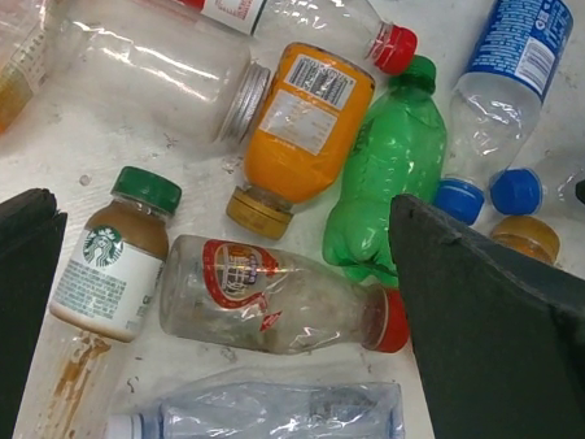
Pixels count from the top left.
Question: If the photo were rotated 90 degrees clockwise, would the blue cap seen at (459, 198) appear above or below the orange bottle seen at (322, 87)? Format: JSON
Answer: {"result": "below"}

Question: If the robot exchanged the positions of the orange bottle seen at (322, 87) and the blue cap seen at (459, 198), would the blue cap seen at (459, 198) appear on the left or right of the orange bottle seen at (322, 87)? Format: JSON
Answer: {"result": "left"}

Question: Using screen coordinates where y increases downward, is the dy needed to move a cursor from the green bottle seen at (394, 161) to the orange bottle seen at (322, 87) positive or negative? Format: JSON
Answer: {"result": "negative"}

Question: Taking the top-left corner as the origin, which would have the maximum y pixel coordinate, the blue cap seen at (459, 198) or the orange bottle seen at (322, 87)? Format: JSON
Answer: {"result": "the blue cap"}

